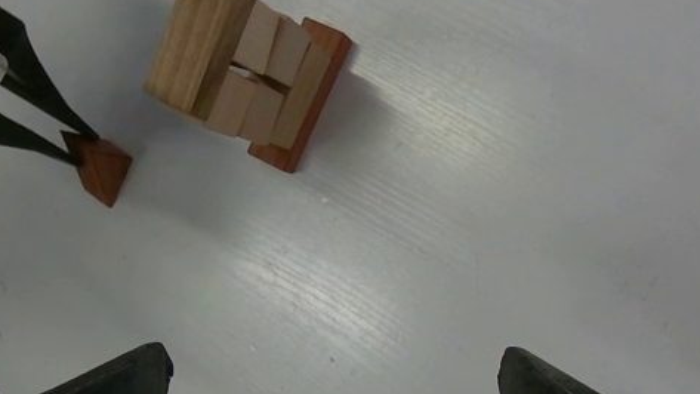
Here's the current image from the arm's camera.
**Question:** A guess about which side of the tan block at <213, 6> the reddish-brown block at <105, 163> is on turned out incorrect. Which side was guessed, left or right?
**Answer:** right

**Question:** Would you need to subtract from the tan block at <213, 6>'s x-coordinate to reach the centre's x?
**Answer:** no

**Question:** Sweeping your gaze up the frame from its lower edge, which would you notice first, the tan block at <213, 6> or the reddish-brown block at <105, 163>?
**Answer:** the reddish-brown block

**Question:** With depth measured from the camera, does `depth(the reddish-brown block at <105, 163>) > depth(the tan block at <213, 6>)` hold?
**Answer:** yes

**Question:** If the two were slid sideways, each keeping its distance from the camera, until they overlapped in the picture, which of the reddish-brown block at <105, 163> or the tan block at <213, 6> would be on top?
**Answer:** the tan block

